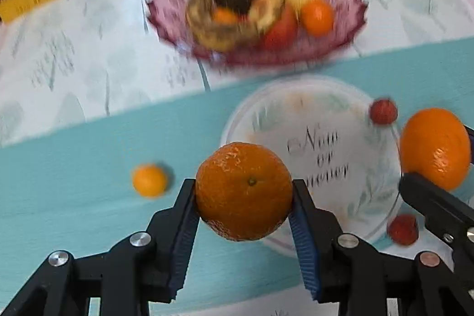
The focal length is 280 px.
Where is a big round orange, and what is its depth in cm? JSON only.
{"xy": [242, 183], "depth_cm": 9.5}
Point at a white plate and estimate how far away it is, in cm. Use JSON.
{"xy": [313, 122], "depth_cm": 29.9}
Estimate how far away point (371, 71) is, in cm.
33.3
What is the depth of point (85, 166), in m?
0.28
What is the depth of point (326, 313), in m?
0.20
